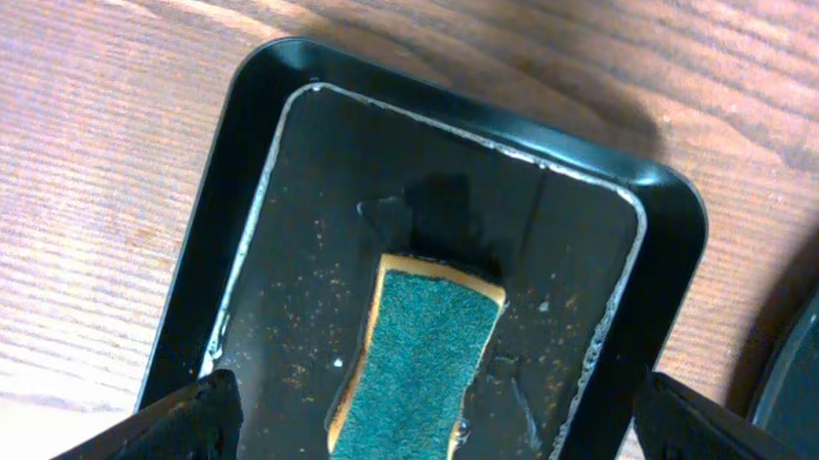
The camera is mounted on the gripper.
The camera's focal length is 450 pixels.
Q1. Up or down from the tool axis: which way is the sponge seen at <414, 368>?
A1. It's down in the gripper's frame.

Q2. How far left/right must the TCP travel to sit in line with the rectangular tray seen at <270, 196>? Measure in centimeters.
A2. Looks like 7.6 centimeters to the left.

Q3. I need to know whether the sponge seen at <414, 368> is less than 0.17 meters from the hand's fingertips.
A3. Yes

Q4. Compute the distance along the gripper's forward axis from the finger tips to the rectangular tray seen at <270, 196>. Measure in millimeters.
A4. 121 millimeters ahead.

